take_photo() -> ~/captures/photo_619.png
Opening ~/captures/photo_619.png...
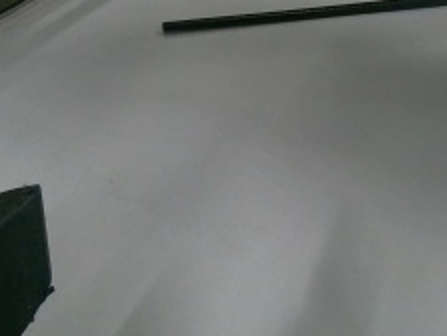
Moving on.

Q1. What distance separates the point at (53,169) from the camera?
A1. around 15.5 cm

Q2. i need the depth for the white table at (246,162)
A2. around 17.0 cm

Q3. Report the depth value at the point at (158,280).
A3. around 13.4 cm

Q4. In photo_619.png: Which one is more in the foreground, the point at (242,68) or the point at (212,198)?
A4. the point at (212,198)

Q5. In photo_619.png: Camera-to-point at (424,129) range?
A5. around 19.8 cm

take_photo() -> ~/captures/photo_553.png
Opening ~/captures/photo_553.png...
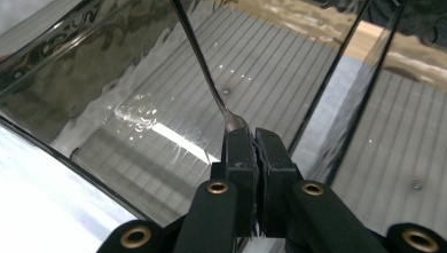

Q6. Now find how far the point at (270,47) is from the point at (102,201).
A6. around 21.4 cm

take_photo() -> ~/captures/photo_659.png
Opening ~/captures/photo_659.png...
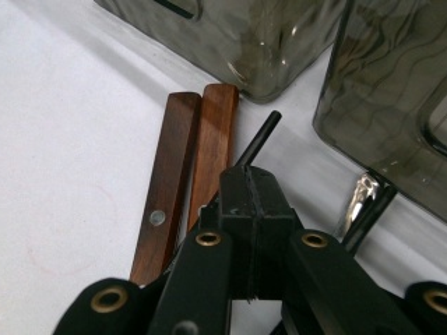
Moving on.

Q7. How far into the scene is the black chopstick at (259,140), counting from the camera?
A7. around 11.8 cm

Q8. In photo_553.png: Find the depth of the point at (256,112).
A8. around 22.5 cm

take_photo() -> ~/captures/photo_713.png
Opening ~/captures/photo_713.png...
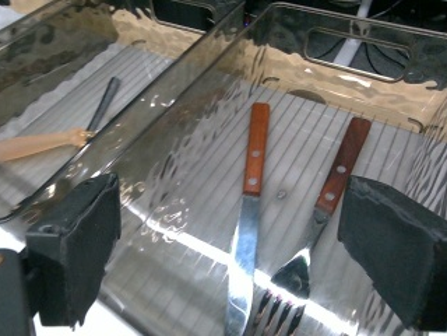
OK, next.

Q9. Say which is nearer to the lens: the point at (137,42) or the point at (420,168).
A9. the point at (420,168)

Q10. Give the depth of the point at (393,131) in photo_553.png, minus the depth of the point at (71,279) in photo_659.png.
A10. 10.2 cm

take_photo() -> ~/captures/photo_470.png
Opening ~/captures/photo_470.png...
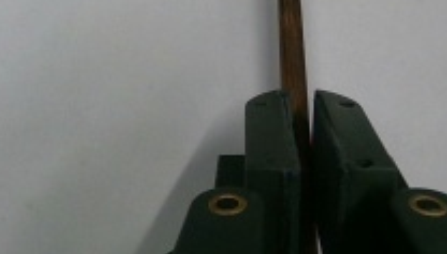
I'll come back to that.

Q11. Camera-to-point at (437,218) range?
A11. around 6.5 cm

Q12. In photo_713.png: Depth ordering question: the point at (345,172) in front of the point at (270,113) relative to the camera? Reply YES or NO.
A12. YES

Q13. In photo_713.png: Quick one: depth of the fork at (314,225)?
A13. around 21.7 cm

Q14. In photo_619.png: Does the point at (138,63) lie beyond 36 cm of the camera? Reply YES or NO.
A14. NO

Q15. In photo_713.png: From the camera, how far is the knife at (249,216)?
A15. around 22.1 cm

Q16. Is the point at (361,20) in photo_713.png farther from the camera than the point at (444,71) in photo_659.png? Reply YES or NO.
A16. YES

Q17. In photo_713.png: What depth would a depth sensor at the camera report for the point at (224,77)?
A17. around 23.8 cm

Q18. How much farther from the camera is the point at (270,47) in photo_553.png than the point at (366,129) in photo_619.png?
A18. 7.4 cm

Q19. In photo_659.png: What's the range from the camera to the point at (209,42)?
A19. around 13.2 cm

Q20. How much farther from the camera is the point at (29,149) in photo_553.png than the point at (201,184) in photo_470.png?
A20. 9.5 cm

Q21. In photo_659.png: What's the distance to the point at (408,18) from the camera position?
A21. around 7.0 cm

